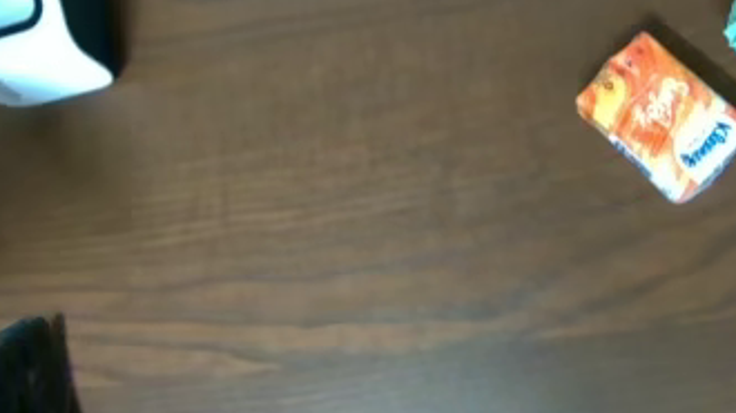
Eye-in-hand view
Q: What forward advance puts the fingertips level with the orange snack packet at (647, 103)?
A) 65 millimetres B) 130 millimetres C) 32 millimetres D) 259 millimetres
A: D)
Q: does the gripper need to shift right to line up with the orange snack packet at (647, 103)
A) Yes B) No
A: A)
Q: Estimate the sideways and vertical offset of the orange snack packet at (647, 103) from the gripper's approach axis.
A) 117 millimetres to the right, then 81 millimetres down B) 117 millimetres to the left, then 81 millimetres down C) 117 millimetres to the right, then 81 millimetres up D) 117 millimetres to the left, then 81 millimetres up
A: A)
